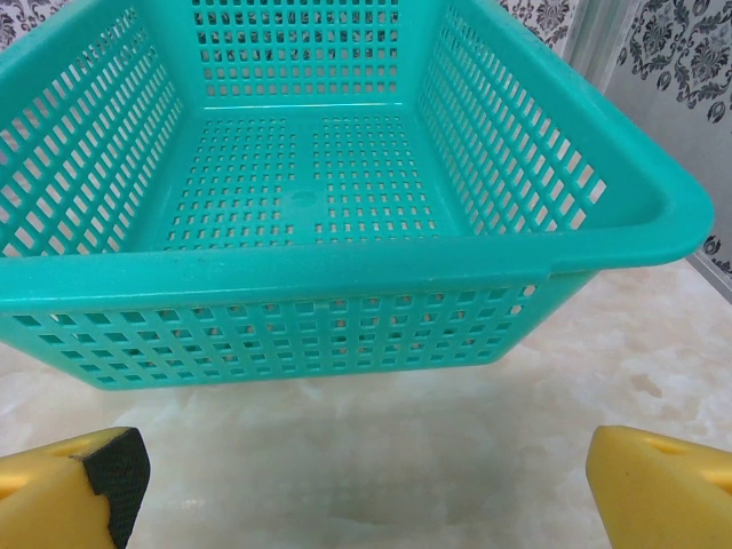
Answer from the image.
Under 30 cm from the camera, the point at (511, 254)?
(1) No (2) Yes
2

Please tell me whether the point at (334, 109) or the point at (42, 28) is farther from the camera.
(1) the point at (334, 109) (2) the point at (42, 28)
1

From this vantage point, how far off is the point at (80, 391)?
(1) 29.2 cm (2) 20.1 cm (3) 13.9 cm
2

Tell me the distance between the camera and the point at (34, 39).
(1) 10.9 cm (2) 44.1 cm (3) 21.9 cm
3

